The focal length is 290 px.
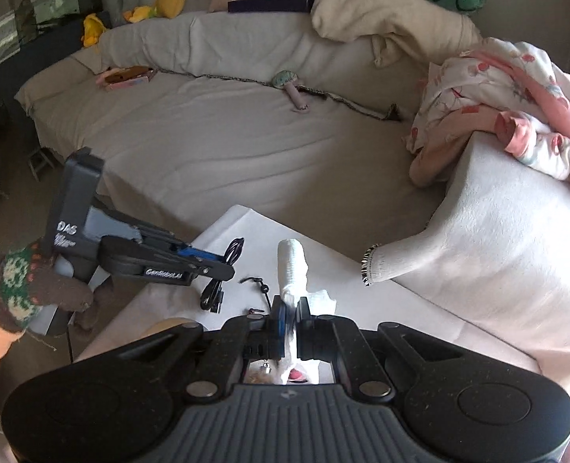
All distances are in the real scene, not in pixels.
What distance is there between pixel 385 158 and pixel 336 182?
0.499 ft

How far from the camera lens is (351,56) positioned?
2.329 feet

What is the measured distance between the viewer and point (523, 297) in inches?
7.96

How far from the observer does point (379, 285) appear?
1.074 ft

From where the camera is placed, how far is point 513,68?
28.7 cm

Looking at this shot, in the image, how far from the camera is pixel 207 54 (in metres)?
1.004

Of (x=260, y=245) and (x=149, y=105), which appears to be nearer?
(x=260, y=245)

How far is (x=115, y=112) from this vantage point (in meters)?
0.882

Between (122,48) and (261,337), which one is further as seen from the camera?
(122,48)

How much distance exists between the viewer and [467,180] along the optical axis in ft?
0.865

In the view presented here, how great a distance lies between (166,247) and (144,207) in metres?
0.422

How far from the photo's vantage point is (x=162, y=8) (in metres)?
1.043

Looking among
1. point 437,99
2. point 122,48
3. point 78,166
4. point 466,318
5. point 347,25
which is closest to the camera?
point 78,166

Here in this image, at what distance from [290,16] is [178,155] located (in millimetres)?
565

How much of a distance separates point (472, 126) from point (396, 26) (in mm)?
384

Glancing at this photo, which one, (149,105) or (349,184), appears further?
(149,105)

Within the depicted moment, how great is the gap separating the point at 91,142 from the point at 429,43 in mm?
1030

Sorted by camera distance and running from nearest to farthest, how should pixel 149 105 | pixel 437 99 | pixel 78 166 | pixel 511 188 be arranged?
pixel 78 166 < pixel 511 188 < pixel 437 99 < pixel 149 105

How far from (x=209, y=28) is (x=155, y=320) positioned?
1.112 m

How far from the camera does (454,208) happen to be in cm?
24.0

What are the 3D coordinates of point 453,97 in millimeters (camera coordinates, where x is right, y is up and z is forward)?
(286, 230, 402)

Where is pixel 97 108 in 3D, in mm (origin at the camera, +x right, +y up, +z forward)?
(-767, 502, 939)

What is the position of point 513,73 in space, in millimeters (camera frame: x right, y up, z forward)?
(344, 240, 290)
